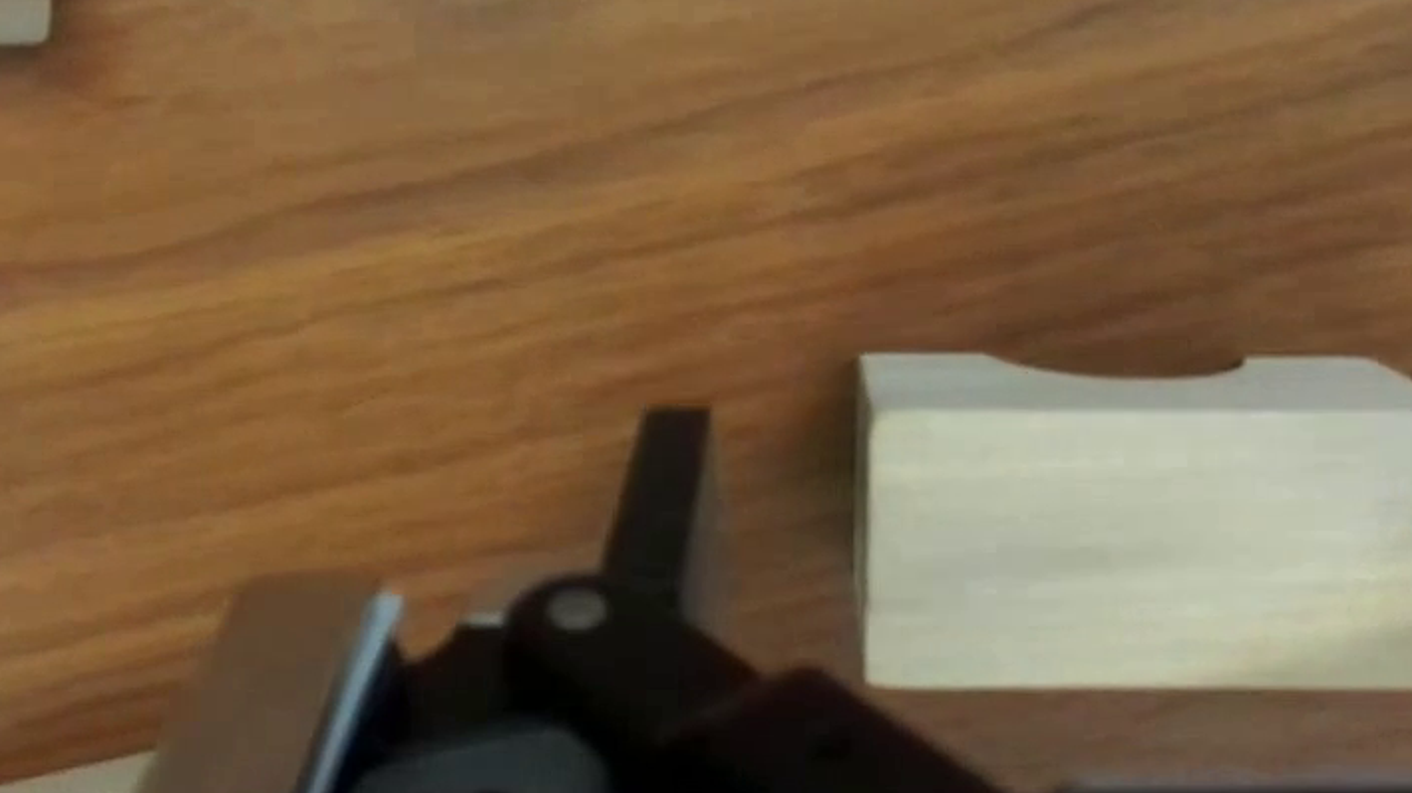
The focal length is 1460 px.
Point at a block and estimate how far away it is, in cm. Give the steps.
Position in the image: (1160, 551)
Edge pixels: (1165, 378), (1165, 688)
Apparent size = 688 - 378 = 310 px
Real size: about 3.3 cm
Depth = focal length * real size / apparent size = 1460 * 3.3 / 310 = 15.5 cm
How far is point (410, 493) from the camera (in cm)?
18.5
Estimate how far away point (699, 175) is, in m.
0.179
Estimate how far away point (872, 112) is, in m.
0.178
